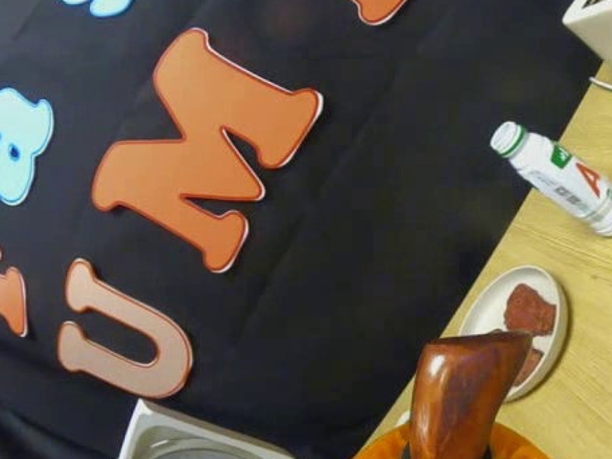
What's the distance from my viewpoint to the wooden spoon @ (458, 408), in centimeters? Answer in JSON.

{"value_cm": 9.2}

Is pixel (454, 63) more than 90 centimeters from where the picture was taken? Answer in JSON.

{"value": false}

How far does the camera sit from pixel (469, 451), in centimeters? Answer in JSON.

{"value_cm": 9.2}

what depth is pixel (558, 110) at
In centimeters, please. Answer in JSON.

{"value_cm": 62.4}

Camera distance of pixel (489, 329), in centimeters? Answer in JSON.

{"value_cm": 53.7}

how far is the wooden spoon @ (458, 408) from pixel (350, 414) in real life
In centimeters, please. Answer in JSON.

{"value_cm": 85.1}

